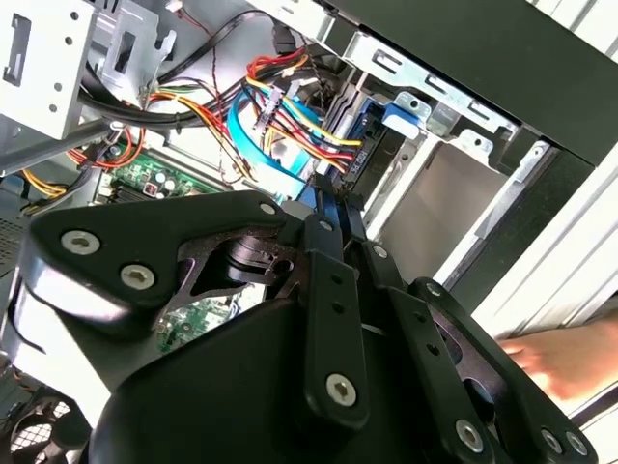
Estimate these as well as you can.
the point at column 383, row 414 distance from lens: 7.2 centimetres
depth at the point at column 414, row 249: 28.9 centimetres
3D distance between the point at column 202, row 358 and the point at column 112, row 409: 1.6 centimetres
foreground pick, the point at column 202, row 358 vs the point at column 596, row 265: the point at column 202, row 358
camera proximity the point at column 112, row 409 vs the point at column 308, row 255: the point at column 112, row 409
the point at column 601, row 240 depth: 38.1 centimetres
